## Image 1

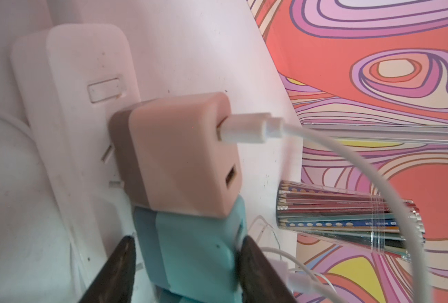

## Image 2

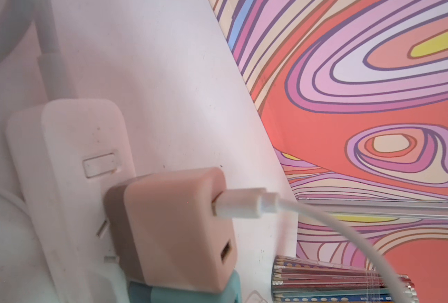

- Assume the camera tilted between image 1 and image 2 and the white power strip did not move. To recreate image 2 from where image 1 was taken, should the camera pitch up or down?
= up
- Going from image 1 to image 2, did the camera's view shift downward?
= no
